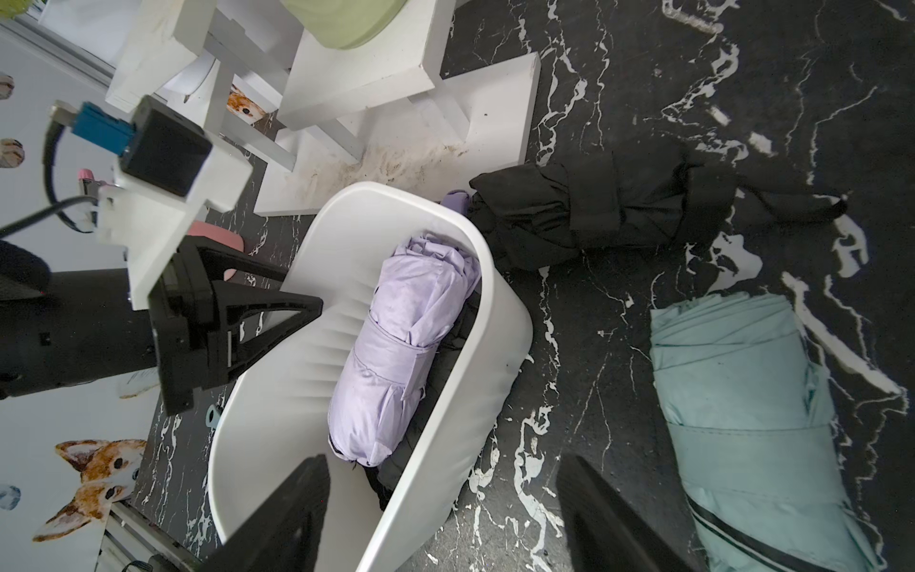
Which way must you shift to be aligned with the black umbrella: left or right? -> In this image, the black umbrella sits on the gripper's right.
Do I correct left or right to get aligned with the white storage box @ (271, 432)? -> To center on the white storage box, the arm must translate left.
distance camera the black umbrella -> The black umbrella has a depth from the camera of 21.2 cm.
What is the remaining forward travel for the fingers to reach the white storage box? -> Along where the gripper points, the separation between its tips and the white storage box is 12.4 cm.
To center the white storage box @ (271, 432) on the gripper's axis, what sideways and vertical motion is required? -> The alignment correction needed for the white storage box @ (271, 432) in the gripper frame is 14.4 cm to the left and 12.8 cm down.
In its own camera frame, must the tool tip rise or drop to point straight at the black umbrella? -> Going by the hand-eye camera, the hand must shift toward the black umbrella up.
